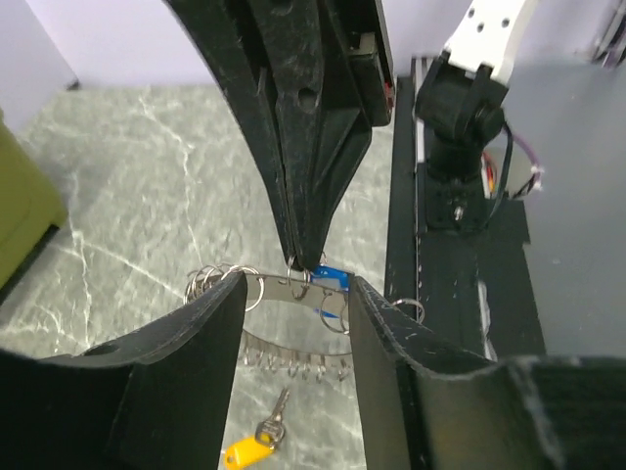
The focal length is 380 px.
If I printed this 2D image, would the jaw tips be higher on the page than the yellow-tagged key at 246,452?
Yes.

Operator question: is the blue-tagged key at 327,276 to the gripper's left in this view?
No.

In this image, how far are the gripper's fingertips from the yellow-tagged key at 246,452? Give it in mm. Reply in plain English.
The yellow-tagged key at 246,452 is located 259 mm from the end effector's fingertips.

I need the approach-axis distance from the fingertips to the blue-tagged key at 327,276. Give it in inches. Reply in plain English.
The forward distance from the fingertips along the gripper's pointing direction to the blue-tagged key at 327,276 is 0.8 in.

